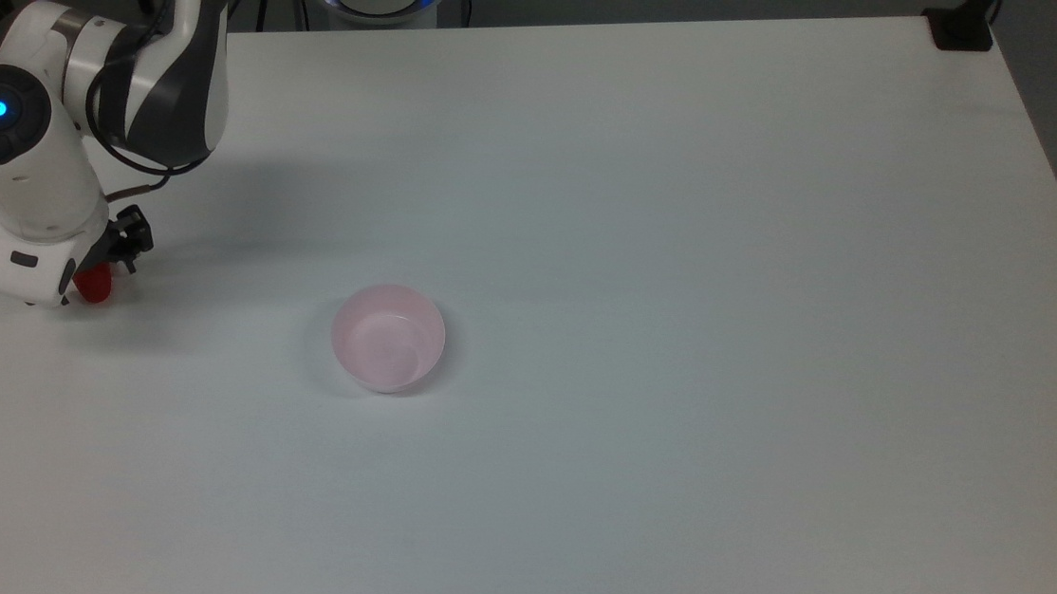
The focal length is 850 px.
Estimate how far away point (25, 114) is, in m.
0.591
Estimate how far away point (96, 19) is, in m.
0.664
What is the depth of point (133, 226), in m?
0.845
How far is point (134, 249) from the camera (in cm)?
88.8
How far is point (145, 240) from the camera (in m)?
0.872
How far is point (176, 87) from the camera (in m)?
0.653
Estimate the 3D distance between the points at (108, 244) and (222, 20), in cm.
24.8
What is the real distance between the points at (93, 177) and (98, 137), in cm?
4.0
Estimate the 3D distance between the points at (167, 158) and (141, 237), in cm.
20.2
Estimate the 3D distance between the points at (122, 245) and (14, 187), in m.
0.279
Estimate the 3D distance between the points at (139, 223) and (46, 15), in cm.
23.5
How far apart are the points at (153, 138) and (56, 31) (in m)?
0.102
